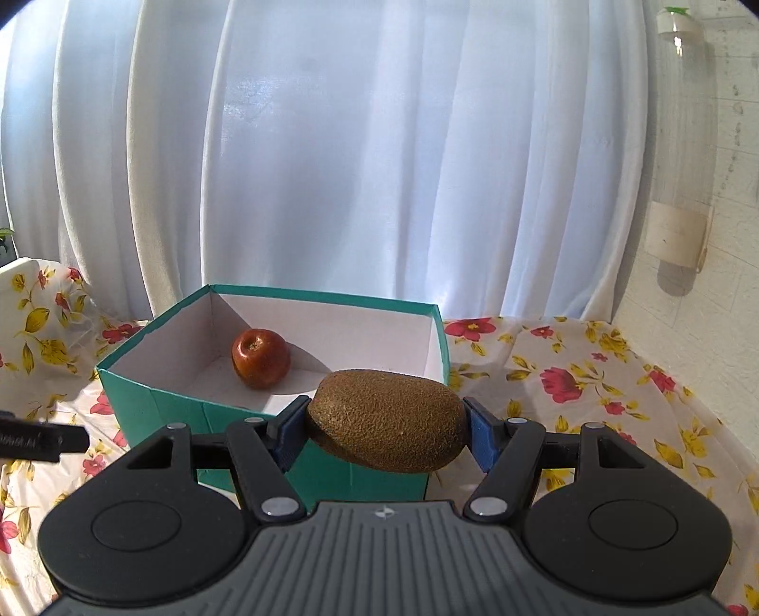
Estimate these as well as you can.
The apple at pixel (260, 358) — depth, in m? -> approximately 0.379 metres
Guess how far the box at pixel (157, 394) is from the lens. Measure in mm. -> approximately 217 millimetres
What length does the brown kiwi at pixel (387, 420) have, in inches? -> approximately 2.2 inches
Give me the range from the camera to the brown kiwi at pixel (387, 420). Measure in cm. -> approximately 11.2 centimetres
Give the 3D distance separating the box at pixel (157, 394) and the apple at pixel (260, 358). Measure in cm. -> approximately 16.5 centimetres
